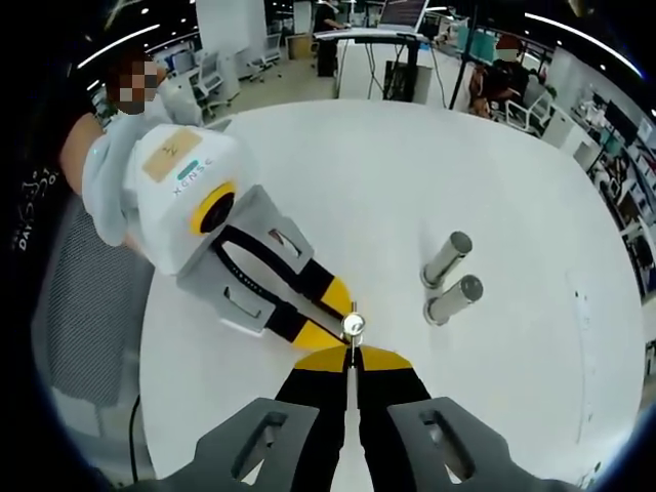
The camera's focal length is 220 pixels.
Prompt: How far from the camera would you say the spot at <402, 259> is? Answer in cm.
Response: 20.9cm

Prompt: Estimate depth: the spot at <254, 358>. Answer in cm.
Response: 16.2cm

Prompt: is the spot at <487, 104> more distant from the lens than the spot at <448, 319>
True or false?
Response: True

